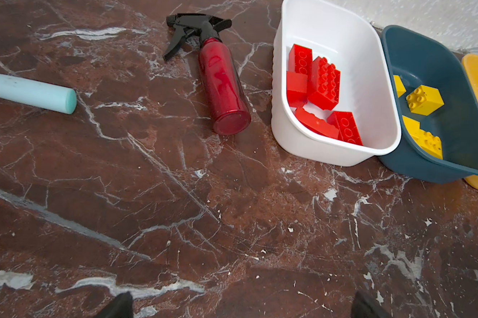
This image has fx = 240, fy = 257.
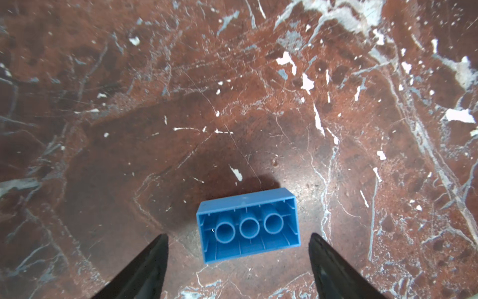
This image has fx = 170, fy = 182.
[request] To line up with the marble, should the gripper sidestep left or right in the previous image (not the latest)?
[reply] left
